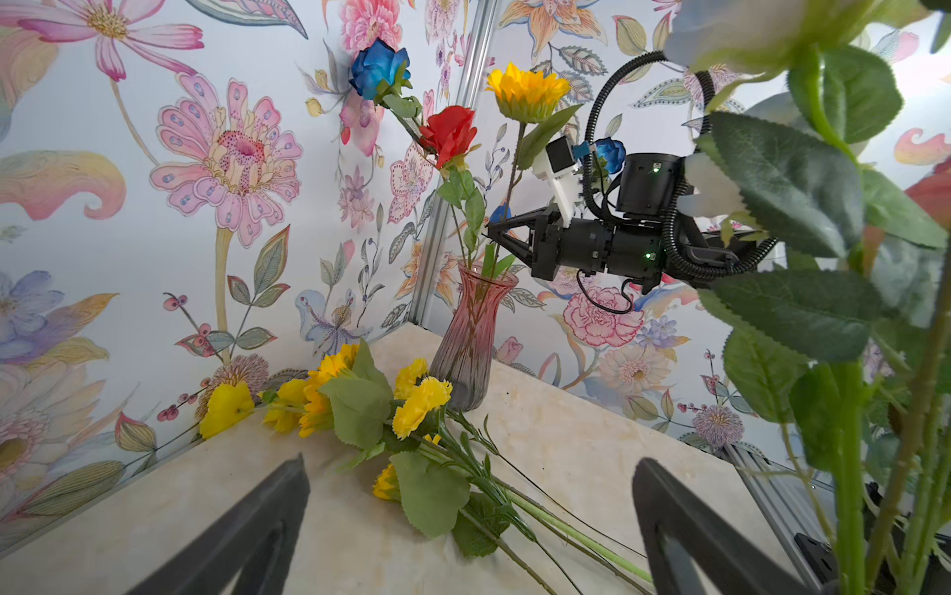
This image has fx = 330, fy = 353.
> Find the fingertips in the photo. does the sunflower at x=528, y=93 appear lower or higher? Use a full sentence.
In the photo, the sunflower at x=528, y=93 appears higher than the fingertips.
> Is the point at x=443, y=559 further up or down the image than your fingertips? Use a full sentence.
In the image, the point at x=443, y=559 appears further down.
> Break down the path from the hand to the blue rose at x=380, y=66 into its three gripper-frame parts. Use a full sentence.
Move 10.8 cm to the left, 13.1 cm up and 40.1 cm forward.
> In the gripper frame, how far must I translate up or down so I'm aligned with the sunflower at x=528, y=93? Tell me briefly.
Approximately 10.1 cm up.
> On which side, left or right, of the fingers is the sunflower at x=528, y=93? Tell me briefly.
I'm going with right.
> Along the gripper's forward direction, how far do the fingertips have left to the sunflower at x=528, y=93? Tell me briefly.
That'd be 30.6 cm.
